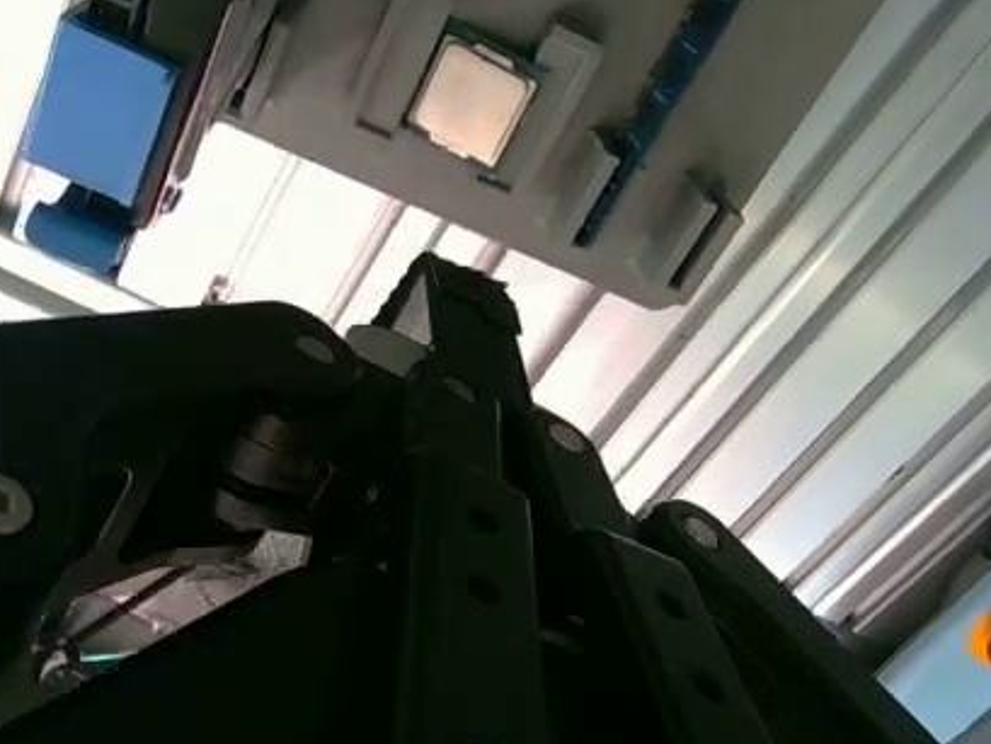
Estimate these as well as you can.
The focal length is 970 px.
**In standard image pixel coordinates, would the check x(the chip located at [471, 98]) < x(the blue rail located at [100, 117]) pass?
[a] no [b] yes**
a

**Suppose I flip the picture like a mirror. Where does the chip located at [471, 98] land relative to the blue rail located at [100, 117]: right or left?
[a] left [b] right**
a

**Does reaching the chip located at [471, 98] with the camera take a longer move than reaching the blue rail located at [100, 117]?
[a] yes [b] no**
a

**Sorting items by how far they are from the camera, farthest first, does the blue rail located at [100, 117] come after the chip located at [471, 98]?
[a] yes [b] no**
a

